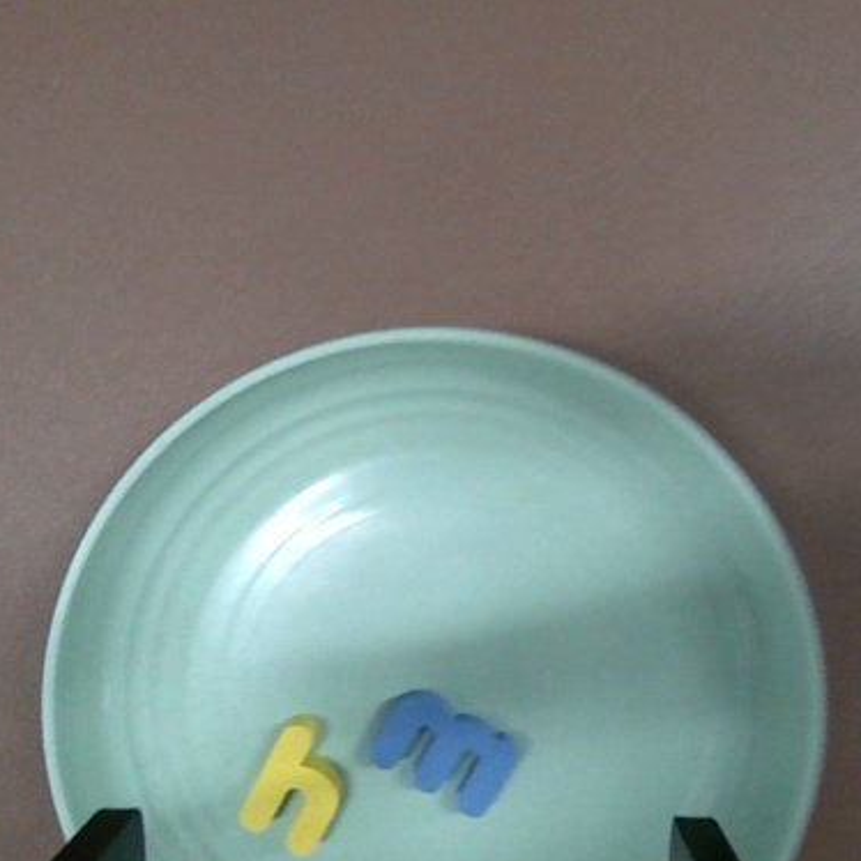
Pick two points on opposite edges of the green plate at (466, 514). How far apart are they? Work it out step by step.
Actual size ≈ 19.8 cm
Edge pixels: (44, 697), (823, 697)
Apparent size = 823 - 44 = 779 px
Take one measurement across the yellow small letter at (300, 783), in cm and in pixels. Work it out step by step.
Actual size ≈ 2.3 cm
Edge pixels: (266, 765), (339, 804)
Apparent size = sqrt((339 - 266)^2 + (804 - 765)^2) = 83 px
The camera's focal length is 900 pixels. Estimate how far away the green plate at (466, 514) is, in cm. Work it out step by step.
Depth = focal length * actual size / apparent size = 900 * 19.8 / 779 = 22.9 cm
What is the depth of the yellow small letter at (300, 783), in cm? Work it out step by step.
Depth = focal length * actual size / apparent size = 900 * 2.3 / 83 = 24.9 cm
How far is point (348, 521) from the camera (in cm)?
24.4
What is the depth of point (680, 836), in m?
0.141
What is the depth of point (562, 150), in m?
0.241
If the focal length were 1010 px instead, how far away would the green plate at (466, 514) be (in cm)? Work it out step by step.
Depth = focal length * actual size / apparent size = 1010 * 19.8 / 779 = 25.7 cm
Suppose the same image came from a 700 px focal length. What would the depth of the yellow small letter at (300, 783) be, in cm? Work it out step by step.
Depth = focal length * actual size / apparent size = 700 * 2.3 / 83 = 19.4 cm
